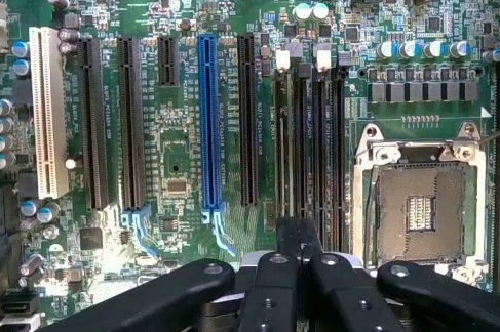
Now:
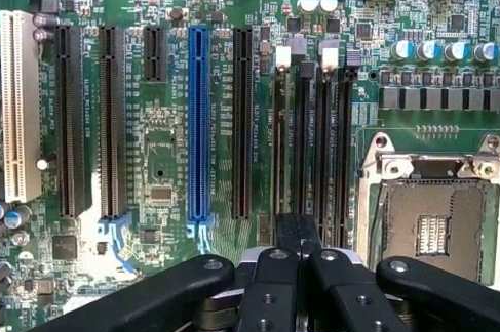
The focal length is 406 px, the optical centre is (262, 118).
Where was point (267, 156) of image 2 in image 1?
[271, 148]
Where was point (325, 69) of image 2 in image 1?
[320, 69]
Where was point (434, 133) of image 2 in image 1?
[418, 123]
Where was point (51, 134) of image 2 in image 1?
[76, 137]
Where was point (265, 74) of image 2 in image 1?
[266, 75]
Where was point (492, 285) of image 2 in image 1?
[474, 256]
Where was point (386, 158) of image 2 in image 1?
[376, 146]
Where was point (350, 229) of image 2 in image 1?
[347, 211]
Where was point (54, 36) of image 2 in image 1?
[78, 48]
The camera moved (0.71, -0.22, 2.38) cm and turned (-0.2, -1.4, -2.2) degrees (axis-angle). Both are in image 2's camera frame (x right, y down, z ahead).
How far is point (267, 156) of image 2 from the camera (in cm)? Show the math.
Same point in image 1: (271, 148)
Lens distortion: small
Corrected for the turn = (271, 148) rotated by (0.2, 1.4, 2.2) degrees = (280, 147)
Disparity in x = 280 - 267 = 13 px
Pixels from centre = 280 - 262 = 18 px
Depth = (focal length · move right - pixels from centre · move ahead) / disparity = (406 · 0.71 - 18 · 2.38) / 13 = (288.26 - 42.84) / 13 = 245.42 / 13 = 18.9 cm
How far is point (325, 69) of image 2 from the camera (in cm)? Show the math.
Same point in image 1: (320, 69)
Lens distortion: small
Corrected for the turn = (320, 69) rotated by (0.2, 1.4, 2.2) degrees = (332, 70)
Disparity in x = 332 - 325 = 7 px, too small to triangulate
Estimated depth ≈ 18.3 cm
